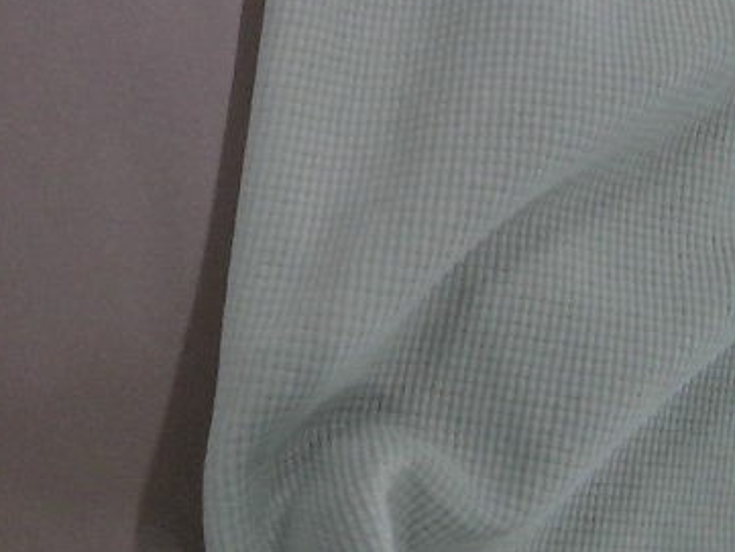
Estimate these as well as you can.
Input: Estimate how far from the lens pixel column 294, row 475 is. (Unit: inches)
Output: 7.0 in
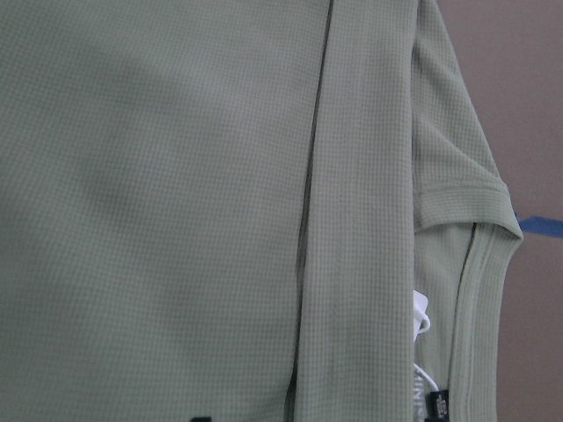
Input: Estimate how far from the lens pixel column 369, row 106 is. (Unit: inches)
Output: 8.4 in
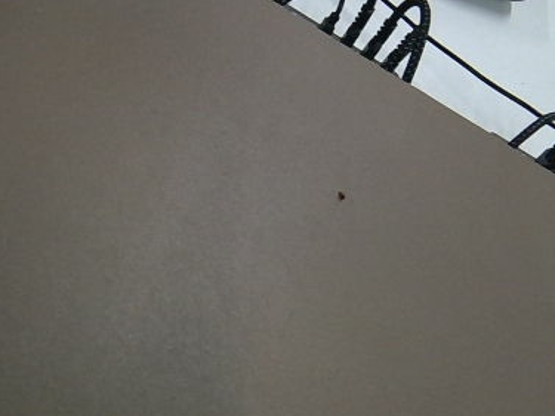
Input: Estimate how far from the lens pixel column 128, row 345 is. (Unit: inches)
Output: 8.0 in
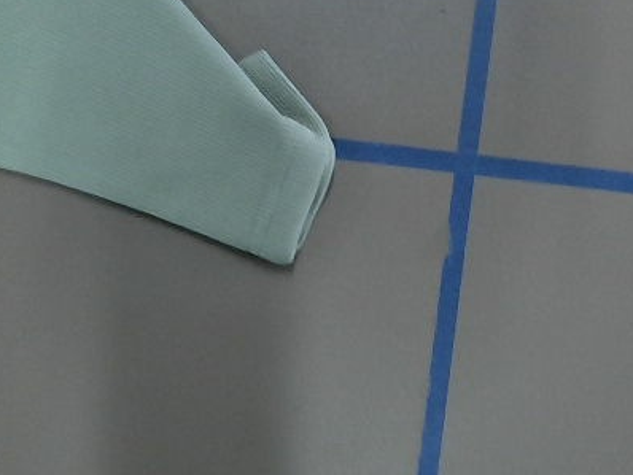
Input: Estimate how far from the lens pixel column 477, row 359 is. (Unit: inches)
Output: 14.3 in
